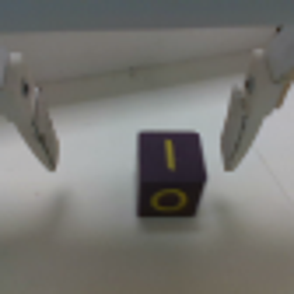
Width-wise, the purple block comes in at 31 millimetres.
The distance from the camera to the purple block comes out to 181 millimetres.
